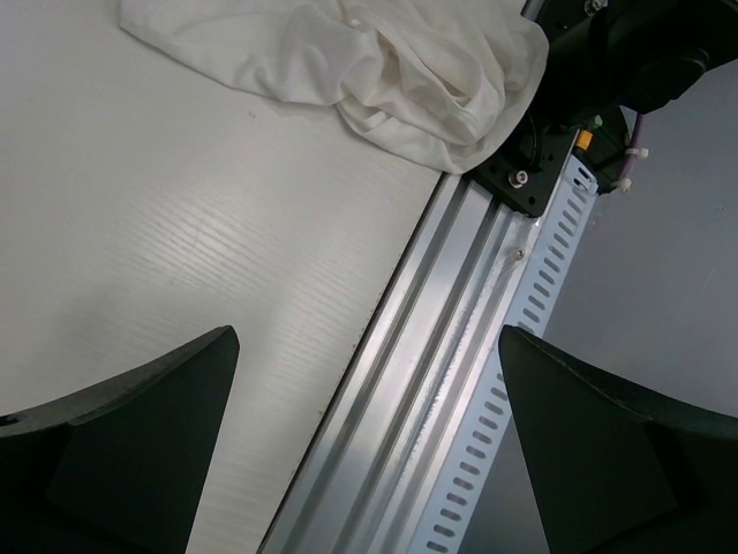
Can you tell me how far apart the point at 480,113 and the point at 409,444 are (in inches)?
8.46

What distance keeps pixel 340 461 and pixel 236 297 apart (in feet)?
0.38

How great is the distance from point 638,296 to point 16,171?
1.454 ft

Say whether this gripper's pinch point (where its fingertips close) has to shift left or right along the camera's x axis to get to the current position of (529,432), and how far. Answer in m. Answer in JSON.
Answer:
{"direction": "right", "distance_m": 0.045}

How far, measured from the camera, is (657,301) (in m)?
0.40

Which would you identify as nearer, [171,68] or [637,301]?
[171,68]

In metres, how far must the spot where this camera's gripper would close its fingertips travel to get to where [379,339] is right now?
0.14

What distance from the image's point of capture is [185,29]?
0.812 feet

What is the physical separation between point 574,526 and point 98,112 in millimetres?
268

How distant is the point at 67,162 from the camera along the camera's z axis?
0.735ft

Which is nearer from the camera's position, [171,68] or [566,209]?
[171,68]

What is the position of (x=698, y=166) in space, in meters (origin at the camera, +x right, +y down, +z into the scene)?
(0.314, -0.113, 0.430)

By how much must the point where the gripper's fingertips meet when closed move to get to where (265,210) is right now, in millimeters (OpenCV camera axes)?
(-60, -60, 114)

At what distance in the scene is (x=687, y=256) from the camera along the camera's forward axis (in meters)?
0.42

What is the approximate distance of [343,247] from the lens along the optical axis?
282mm

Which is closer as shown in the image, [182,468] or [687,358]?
[182,468]

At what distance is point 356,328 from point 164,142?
152mm

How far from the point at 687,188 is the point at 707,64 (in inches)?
8.95

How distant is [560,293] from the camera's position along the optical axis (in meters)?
0.35

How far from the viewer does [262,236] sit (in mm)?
262

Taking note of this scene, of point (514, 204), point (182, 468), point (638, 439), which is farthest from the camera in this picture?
point (514, 204)

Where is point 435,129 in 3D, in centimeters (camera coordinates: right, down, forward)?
(4.2, -10.1, 29.6)

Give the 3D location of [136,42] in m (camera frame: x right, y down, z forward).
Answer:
(-0.126, -0.129, 0.239)

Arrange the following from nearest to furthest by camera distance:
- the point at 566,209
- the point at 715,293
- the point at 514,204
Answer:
the point at 514,204, the point at 566,209, the point at 715,293

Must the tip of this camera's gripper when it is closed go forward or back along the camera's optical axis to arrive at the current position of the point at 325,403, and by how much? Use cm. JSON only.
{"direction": "forward", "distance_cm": 12.4}

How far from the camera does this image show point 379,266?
292mm

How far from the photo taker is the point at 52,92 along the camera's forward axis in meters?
0.22
